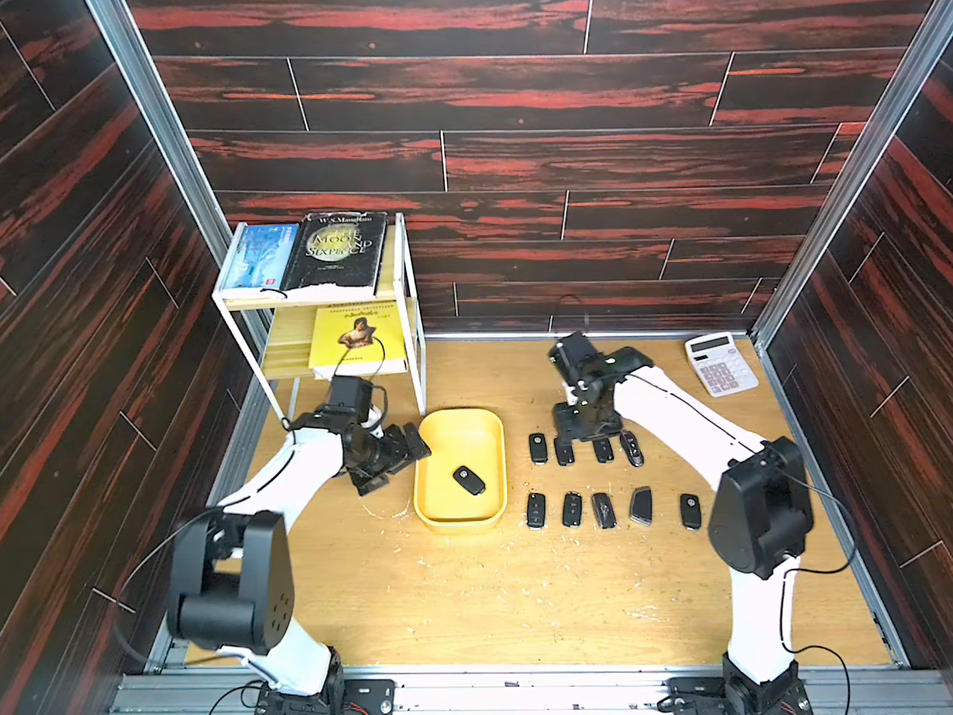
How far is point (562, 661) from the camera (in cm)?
79.4
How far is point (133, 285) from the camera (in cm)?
79.8
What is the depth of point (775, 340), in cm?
123.6
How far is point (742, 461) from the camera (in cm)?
53.0
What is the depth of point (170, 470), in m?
0.903
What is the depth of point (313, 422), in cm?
66.4
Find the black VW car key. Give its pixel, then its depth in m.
(468, 478), 0.984 m
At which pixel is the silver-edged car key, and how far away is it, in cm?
(605, 515), 93.1 cm
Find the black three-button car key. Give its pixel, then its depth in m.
(574, 503), 0.951 m
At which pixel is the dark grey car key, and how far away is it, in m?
(640, 499), 0.960 m
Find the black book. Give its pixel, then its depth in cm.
(329, 248), 88.0 cm
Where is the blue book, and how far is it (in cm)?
(263, 259), 87.0 cm
